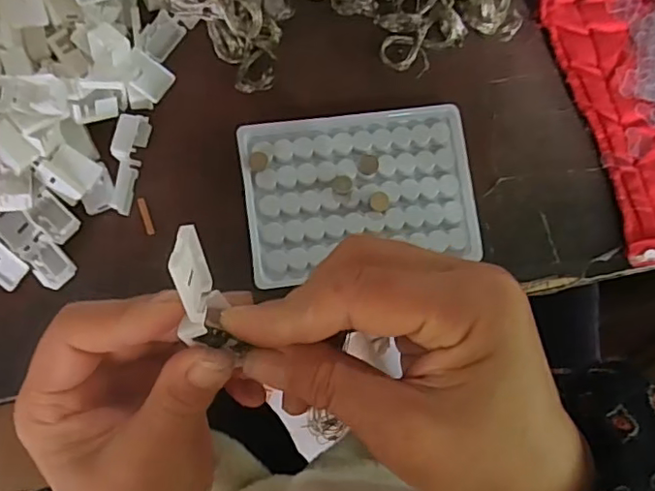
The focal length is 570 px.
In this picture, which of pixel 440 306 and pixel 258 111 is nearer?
pixel 440 306

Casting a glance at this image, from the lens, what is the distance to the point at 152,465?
20.1 centimetres

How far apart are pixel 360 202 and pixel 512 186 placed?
3.75 inches

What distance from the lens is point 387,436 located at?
177mm

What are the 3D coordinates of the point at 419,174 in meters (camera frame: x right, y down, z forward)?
(0.053, -0.041, 0.338)

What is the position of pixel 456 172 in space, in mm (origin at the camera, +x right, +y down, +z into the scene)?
(76, -42, 341)

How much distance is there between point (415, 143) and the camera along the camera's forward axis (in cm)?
34.1

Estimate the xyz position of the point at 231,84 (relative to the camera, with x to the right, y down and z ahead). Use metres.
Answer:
(-0.057, -0.095, 0.343)

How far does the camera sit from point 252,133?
33.1cm

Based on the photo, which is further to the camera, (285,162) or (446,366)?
(285,162)

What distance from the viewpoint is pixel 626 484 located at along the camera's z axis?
183mm

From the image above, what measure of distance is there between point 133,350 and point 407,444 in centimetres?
11.4

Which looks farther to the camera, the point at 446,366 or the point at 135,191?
the point at 135,191

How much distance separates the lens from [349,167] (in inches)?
13.14

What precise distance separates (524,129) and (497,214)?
0.057 metres

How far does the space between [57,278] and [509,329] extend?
0.248 meters

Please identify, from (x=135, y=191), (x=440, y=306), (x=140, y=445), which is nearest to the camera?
(x=440, y=306)

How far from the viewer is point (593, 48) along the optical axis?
362mm

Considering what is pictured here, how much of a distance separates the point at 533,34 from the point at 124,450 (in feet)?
1.082

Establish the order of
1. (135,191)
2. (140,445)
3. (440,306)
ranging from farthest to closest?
(135,191) > (140,445) > (440,306)

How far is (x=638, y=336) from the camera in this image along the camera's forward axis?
87.5cm

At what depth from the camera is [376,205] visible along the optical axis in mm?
329

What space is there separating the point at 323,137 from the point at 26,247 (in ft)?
0.585
